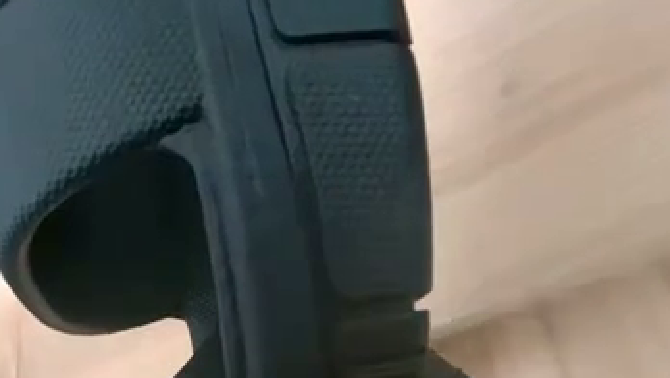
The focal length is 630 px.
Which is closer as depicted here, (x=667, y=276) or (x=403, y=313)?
(x=403, y=313)

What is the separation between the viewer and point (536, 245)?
194 mm

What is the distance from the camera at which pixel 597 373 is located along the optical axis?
21.5 centimetres

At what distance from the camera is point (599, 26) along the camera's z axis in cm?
20.3

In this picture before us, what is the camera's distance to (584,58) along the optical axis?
203 millimetres

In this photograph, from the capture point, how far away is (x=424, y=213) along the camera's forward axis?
75mm

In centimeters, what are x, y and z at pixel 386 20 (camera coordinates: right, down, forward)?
(0.6, -2.0, 7.5)

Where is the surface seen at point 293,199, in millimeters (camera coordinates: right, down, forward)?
(-5, 1, 68)

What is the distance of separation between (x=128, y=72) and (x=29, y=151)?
0.018 meters

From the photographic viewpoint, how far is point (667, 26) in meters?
0.191

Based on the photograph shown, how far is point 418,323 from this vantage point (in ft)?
0.237

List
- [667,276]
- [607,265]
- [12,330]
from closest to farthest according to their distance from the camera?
[607,265] < [667,276] < [12,330]

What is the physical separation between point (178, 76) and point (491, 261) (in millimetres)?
150

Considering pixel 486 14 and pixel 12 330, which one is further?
pixel 12 330

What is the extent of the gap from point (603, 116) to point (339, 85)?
0.144m

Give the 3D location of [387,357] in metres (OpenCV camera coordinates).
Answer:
(0.006, 0.018, 0.069)

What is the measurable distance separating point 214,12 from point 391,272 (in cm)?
3.5

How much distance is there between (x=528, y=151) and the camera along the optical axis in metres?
0.205

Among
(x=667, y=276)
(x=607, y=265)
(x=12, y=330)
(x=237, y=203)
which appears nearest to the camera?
(x=237, y=203)

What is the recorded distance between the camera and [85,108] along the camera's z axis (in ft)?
0.239

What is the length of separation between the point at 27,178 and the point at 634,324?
0.645 ft

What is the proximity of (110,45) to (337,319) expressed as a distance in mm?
42

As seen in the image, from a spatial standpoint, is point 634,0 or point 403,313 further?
point 634,0
